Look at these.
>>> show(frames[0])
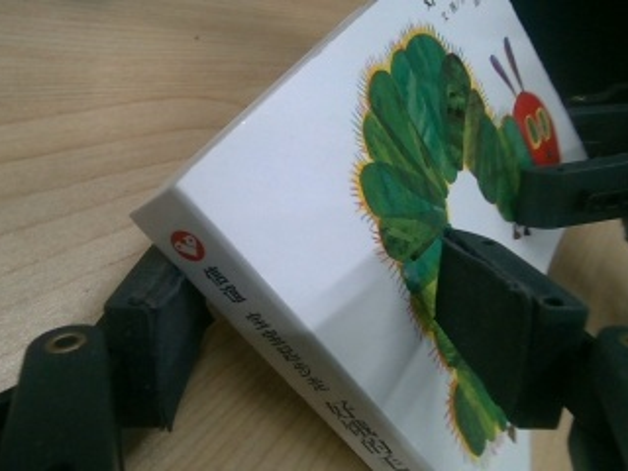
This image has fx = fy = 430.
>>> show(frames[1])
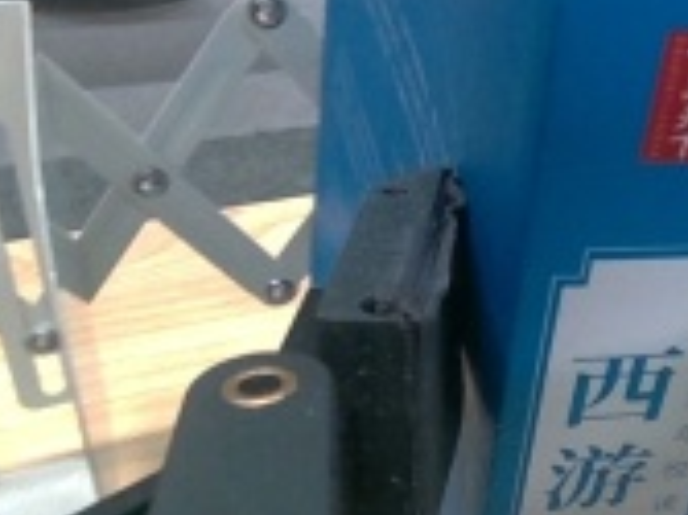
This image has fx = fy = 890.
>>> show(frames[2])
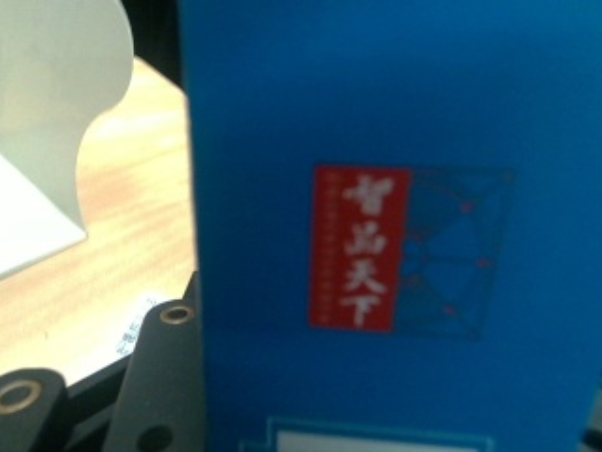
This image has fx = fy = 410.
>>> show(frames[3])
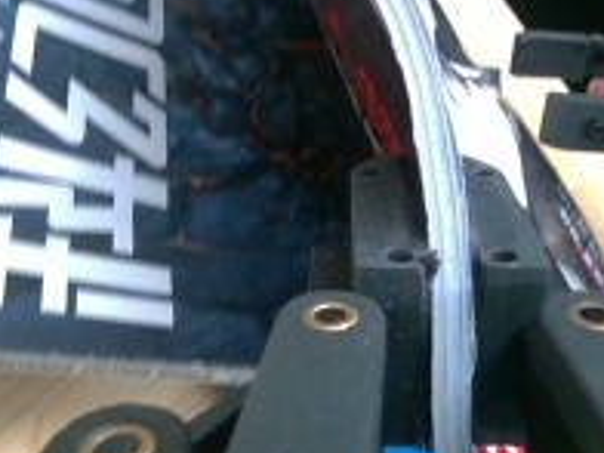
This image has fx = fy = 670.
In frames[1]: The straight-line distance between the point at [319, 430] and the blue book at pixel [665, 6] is 3.9 centimetres.
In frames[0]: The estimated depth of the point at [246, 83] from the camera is 17.5 centimetres.
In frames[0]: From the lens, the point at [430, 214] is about 10.9 centimetres away.
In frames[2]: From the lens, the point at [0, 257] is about 25.2 centimetres away.
